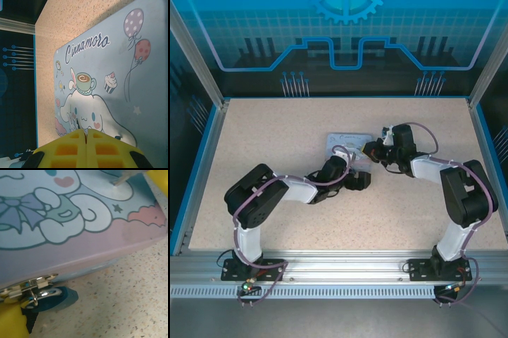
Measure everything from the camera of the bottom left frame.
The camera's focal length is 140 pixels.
What movement along the gripper's own three axes takes its tips to the key @ (x=123, y=177)? [m] Format: JSON Positive means right and down and forward.

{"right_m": 0.009, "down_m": -0.076, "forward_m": 0.013}

